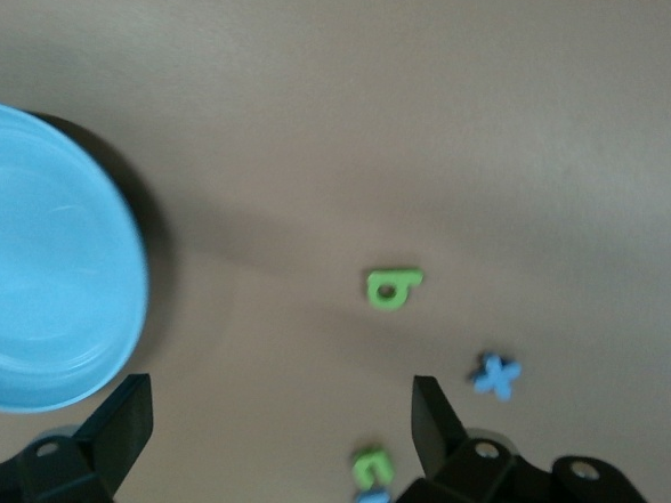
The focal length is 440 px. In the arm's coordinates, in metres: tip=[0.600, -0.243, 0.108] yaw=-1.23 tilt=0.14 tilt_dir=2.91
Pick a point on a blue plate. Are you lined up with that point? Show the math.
Blue plate: at (21, 252)
Where the gripper would land: (307, 293)
Error right in the picture ≈ -0.187 m
Error up in the picture ≈ 0.027 m
Picture right, in the arm's axes = (cos(yaw), sin(yaw)) = (cos(-1.23), sin(-1.23)) = (0.334, -0.942)
Picture up, in the arm's axes = (-sin(yaw), cos(yaw)) = (0.942, 0.334)
Move = error right × picture right + error up × picture up = -0.187 × (0.334, -0.942) + 0.027 × (0.942, 0.334) = (-0.037, 0.185) m
New position = tip + move = (0.600, -0.243) + (-0.037, 0.185) = (0.563, -0.058) m
Length of the move = √((-0.037)² + 0.185²) = 0.189 m
Lined up (within 0.02 m)? 0.189 ≥ 0.02, so no
